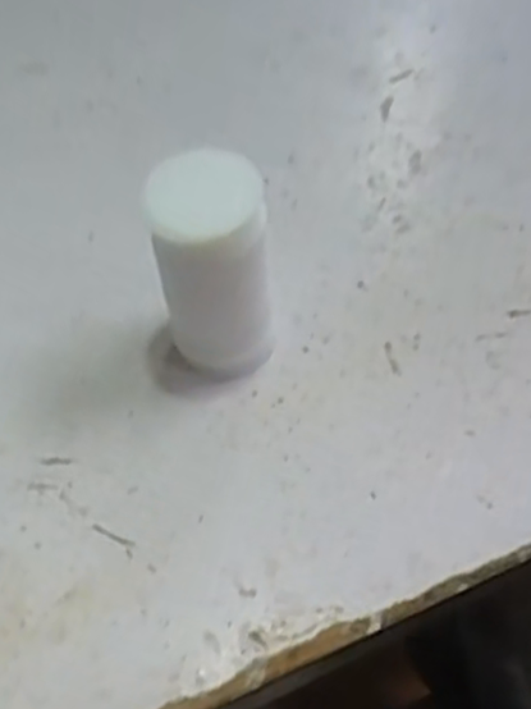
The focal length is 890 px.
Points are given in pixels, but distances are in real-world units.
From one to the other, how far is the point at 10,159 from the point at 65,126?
0.049 meters

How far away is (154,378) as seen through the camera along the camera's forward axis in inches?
20.70

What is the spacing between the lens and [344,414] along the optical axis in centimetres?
51.5

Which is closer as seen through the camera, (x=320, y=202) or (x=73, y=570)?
(x=73, y=570)

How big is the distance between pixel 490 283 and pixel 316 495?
6.95 inches

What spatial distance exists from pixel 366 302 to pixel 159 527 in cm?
19.3

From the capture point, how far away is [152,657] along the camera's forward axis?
428 mm

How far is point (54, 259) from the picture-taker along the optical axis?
1.925 ft

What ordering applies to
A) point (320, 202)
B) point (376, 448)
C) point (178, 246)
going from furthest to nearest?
point (320, 202) > point (376, 448) > point (178, 246)

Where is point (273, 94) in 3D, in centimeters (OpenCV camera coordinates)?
(0.3, -17.4, 65.9)

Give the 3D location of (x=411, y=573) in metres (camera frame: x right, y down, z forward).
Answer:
(0.076, 0.115, 0.457)

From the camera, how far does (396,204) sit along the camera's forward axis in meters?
0.603

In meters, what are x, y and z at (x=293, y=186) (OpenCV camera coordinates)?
(0.017, -0.106, 0.616)

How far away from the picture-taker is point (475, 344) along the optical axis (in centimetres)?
54.3

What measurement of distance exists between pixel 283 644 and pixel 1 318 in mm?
266

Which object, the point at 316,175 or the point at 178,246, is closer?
the point at 178,246

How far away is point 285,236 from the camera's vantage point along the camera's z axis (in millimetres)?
575

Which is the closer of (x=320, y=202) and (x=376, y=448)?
(x=376, y=448)

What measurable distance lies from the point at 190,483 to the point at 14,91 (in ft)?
1.177

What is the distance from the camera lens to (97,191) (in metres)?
0.616

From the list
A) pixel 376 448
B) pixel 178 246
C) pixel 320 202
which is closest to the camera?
pixel 178 246

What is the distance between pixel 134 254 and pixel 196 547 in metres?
0.217

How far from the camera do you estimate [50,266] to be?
0.582 metres
